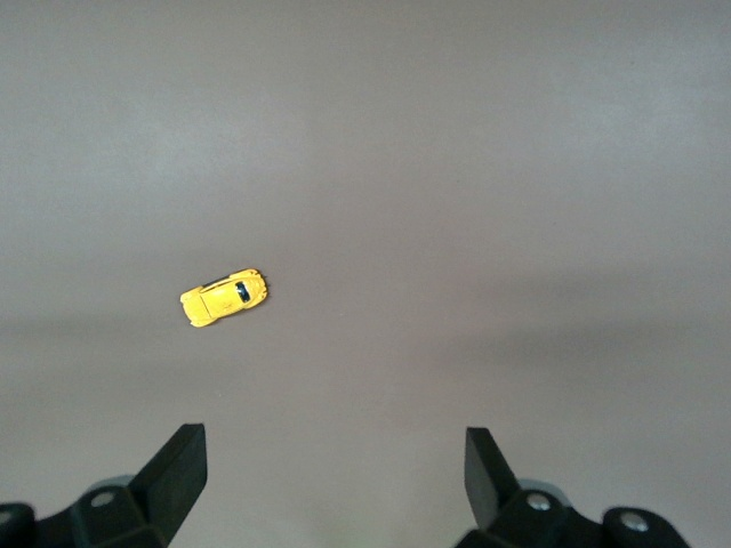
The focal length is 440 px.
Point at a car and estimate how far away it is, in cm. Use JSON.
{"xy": [225, 297], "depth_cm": 52.3}
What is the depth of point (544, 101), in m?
0.505
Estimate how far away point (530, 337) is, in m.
0.558
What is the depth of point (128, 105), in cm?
51.6
